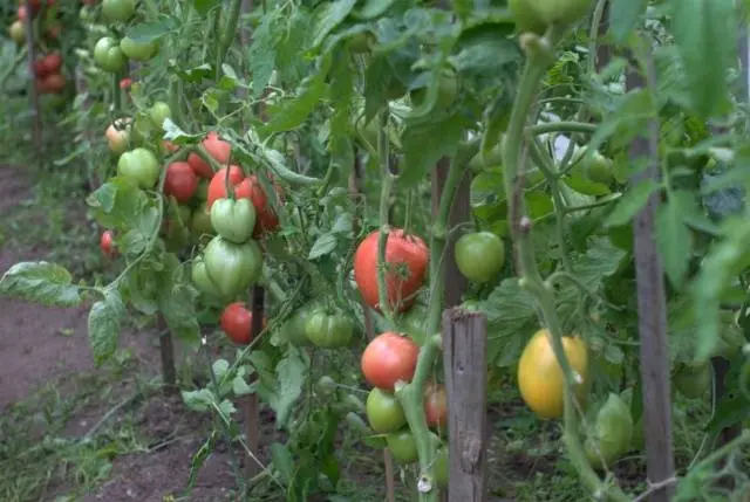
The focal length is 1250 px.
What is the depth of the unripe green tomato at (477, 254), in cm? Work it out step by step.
Endpoints: (480, 231), (480, 282)
Physical size: about 6.3 cm
Apparent size = 282 - 231 = 51 px
Distance from the camera = focal length * physical size / apparent size = 1250 * 6.3 / 51 = 154.4 cm
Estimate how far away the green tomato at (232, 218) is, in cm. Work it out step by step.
Endpoints: (209, 216), (256, 216)
Physical size: about 7.4 cm
Apparent size = 256 - 209 = 47 px
Distance from the camera = focal length * physical size / apparent size = 1250 * 7.4 / 47 = 196.8 cm
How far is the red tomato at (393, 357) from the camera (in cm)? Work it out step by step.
Endpoints: (390, 331), (390, 390)
Physical size: about 7.6 cm
Apparent size = 390 - 331 = 59 px
Distance from the camera = focal length * physical size / apparent size = 1250 * 7.6 / 59 = 161.0 cm
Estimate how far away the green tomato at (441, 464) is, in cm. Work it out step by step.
Endpoints: (440, 447), (440, 486)
Physical size: about 5.1 cm
Apparent size = 486 - 447 = 39 px
Distance from the camera = focal length * physical size / apparent size = 1250 * 5.1 / 39 = 163.5 cm
